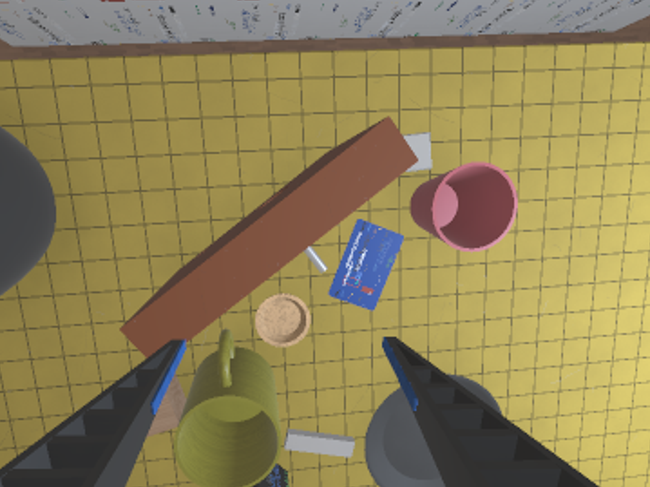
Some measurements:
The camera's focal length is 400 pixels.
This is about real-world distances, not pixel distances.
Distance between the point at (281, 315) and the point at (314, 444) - 0.150 meters
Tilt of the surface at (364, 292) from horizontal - 0°
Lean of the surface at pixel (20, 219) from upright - 4°
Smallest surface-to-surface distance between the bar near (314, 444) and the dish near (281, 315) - 0.101 meters
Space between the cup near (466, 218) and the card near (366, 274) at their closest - 0.018 meters
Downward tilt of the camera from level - 78°
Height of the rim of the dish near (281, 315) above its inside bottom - 0.010 meters
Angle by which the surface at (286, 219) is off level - 0°
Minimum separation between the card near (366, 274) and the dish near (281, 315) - 0.028 meters
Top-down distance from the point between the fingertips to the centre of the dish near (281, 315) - 0.072 meters
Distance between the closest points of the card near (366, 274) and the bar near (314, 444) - 0.149 meters
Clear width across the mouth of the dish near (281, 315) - 0.048 meters
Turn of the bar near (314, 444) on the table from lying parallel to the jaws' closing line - 11°
